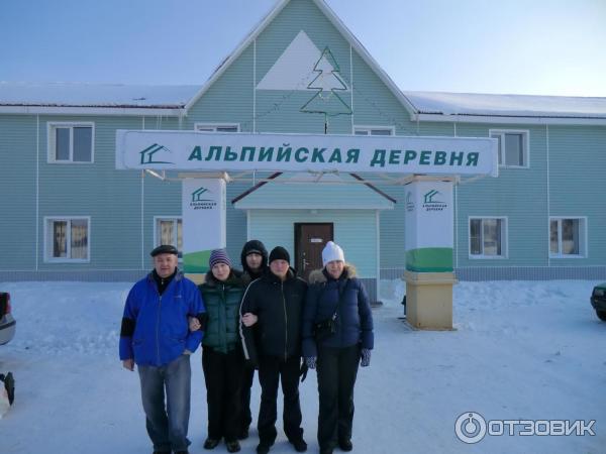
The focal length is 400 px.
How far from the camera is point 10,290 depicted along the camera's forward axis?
11.9 meters

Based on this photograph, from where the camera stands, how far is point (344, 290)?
3584 millimetres

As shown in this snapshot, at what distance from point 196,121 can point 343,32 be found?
614cm

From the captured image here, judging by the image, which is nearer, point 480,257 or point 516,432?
point 516,432

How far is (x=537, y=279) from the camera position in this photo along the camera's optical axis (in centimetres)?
1464

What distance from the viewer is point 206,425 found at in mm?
4082

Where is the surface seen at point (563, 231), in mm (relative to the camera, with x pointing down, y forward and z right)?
(173, 15344, 9891)

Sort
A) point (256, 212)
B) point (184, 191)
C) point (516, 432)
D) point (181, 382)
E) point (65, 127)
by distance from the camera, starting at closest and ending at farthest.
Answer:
point (181, 382) < point (516, 432) < point (184, 191) < point (256, 212) < point (65, 127)

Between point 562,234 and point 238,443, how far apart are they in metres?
15.8

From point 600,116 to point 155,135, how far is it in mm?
15825

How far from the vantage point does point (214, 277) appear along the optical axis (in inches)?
143

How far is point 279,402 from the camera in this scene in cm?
471

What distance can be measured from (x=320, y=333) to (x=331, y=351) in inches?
7.5

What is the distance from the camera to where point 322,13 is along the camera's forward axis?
14484 mm

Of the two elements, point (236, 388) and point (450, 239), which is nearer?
point (236, 388)

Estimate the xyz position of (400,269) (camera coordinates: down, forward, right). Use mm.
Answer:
(1509, 14180, 3425)

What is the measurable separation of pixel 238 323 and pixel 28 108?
13618 mm

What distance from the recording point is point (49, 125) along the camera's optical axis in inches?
535

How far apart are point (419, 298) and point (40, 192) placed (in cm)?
1262

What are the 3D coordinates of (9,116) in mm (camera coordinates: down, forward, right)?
(-3677, 13414, -9755)

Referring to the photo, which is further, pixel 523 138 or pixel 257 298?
pixel 523 138

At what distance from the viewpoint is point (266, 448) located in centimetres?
351

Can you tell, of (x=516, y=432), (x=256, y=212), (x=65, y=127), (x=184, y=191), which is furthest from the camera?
(x=65, y=127)
